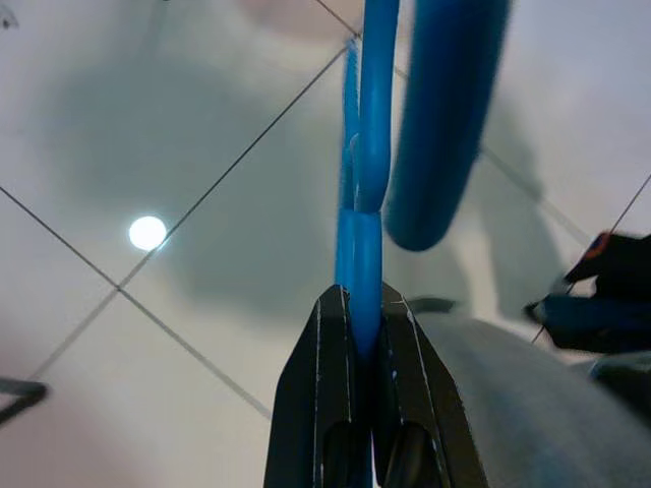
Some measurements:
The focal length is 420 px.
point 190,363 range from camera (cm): 70.4
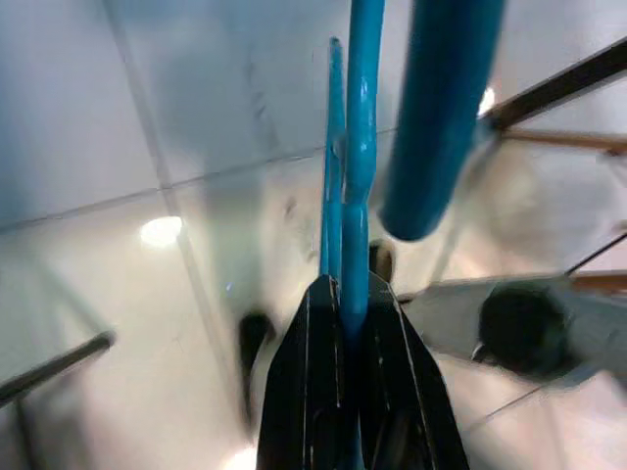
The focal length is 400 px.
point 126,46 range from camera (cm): 61.9
